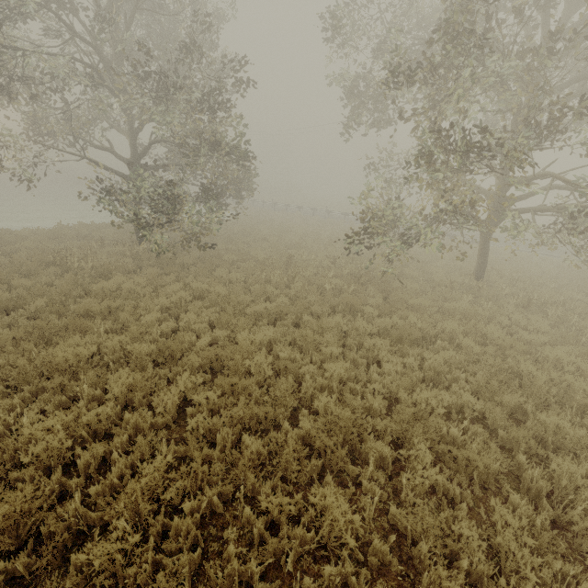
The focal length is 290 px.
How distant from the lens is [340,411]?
4.98 metres

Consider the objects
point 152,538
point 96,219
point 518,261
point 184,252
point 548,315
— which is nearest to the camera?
point 152,538

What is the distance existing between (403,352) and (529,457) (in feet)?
9.84

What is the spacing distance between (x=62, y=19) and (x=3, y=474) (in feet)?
44.2

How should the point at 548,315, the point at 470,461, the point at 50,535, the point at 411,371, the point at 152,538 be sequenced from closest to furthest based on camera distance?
the point at 152,538
the point at 50,535
the point at 470,461
the point at 411,371
the point at 548,315

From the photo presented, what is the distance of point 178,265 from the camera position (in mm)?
11789

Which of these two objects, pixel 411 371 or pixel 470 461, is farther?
pixel 411 371

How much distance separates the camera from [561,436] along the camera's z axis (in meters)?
4.94

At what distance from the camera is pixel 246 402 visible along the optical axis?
5.00 meters

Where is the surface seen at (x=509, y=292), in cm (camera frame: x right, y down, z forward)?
(816, -5, 1113)

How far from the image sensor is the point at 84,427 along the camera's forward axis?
4465mm

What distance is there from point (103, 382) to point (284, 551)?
4409mm

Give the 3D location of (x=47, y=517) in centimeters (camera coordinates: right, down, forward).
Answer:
(-285, 259, 340)

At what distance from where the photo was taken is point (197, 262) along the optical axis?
1303 cm

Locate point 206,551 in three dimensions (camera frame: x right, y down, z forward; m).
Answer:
(-1.00, 2.95, 3.36)

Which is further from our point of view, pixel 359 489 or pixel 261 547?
pixel 359 489

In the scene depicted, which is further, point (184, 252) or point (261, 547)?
point (184, 252)

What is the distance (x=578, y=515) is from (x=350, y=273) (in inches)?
384

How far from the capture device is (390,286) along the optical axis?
36.6 feet

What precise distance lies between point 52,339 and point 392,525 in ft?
26.6

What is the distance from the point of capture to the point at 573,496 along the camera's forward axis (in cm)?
399

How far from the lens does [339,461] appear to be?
418 cm

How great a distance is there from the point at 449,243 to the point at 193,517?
2197 centimetres
